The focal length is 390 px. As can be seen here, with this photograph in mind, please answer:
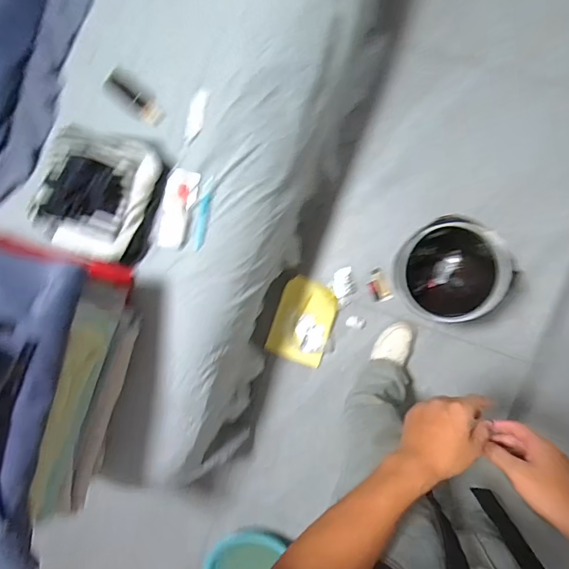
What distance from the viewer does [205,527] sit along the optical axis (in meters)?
1.490

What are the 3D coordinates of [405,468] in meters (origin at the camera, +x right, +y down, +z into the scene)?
(0.138, 0.211, 0.446)

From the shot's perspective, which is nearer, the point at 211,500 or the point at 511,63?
the point at 511,63

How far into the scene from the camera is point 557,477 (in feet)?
1.389

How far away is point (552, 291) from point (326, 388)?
0.797 meters

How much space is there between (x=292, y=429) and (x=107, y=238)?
882 mm

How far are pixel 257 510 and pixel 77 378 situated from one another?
104.4 centimetres

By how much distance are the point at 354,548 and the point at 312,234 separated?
95.8 cm

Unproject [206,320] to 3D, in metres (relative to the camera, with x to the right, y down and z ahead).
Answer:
(-0.178, 0.083, 0.890)

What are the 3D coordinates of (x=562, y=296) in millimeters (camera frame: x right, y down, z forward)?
(871, 39, 1223)

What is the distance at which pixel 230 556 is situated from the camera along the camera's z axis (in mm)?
1310

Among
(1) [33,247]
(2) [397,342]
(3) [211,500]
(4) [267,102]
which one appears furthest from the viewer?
(3) [211,500]

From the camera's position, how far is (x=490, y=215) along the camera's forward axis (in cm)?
132.2

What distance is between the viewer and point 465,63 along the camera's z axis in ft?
4.037

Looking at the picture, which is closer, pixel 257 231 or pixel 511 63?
pixel 257 231

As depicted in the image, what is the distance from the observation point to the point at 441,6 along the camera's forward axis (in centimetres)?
120.4

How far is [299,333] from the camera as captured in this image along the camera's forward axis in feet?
4.229

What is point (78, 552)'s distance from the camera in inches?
62.76

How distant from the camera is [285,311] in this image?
1.293 metres

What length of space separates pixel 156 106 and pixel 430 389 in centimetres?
111.8

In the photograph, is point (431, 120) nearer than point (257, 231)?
No

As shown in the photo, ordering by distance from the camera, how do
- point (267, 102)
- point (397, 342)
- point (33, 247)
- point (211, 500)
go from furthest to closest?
point (211, 500), point (397, 342), point (33, 247), point (267, 102)

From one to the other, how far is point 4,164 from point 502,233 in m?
1.452
